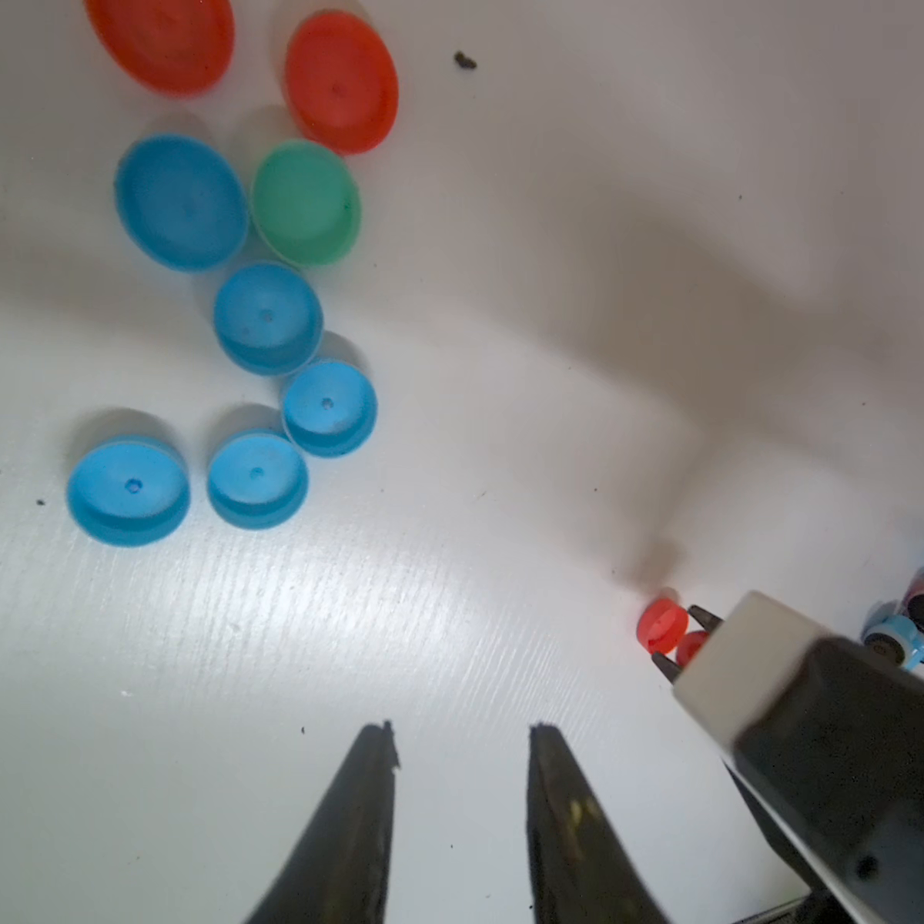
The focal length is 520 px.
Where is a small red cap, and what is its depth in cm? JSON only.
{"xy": [337, 59], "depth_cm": 12.1}
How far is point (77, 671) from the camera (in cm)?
14.1
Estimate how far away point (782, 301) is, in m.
0.217
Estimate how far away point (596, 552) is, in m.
0.217
